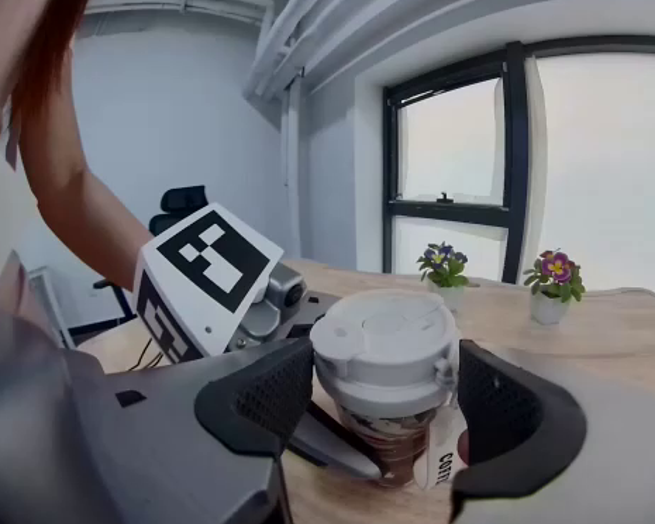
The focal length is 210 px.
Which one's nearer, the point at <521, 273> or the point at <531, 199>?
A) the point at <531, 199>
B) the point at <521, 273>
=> A
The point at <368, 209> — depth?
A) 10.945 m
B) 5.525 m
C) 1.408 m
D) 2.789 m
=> C
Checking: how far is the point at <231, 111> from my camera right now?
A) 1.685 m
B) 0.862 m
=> A
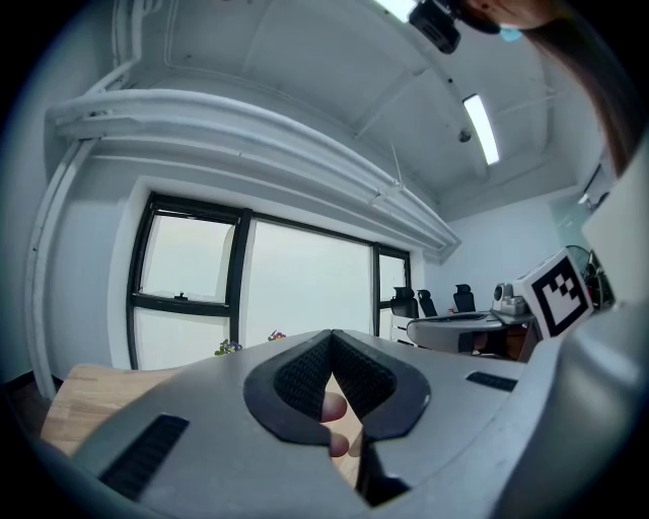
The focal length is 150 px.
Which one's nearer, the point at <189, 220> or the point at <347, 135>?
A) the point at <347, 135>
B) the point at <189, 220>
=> B
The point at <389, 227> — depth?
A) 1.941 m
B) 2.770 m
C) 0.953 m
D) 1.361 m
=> A
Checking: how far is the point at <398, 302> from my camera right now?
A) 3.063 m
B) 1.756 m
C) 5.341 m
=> B
